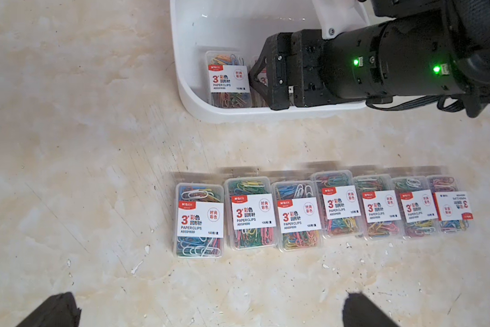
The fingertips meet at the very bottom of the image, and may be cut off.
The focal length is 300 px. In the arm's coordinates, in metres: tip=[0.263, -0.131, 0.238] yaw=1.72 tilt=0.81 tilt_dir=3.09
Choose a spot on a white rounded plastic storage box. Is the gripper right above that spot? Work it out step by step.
White rounded plastic storage box: pixel (231, 7)
Where the gripper would land: (154, 270)
Error right in the image ≈ 0.081 m
Error up in the image ≈ 0.291 m
Image right, in the arm's axes = (cos(yaw), sin(yaw)) = (cos(1.72), sin(1.72)) = (-0.149, 0.989)
Image up, in the arm's axes = (-sin(yaw), cos(yaw)) = (-0.989, -0.149)
Move = error right · image right + error up · image up = 0.081 · (-0.149, 0.989) + 0.291 · (-0.989, -0.149) = (-0.300, 0.037) m
New position = tip + move = (0.263, -0.131) + (-0.300, 0.037) = (-0.037, -0.094) m
Distance to move = √((-0.300)² + 0.037²) = 0.302 m
Lined up (within 0.02 m)? 0.302 ≥ 0.02, so no
